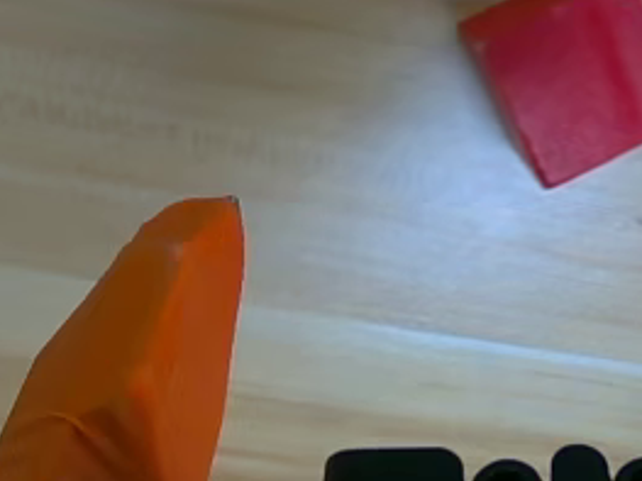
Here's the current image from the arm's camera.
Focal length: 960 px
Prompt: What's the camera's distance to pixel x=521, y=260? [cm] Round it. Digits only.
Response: 27

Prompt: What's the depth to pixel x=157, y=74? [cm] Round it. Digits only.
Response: 26

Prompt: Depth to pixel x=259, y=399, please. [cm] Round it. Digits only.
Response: 29

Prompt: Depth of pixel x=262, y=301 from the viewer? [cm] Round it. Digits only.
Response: 28

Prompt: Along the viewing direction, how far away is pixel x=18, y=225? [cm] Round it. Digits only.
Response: 27

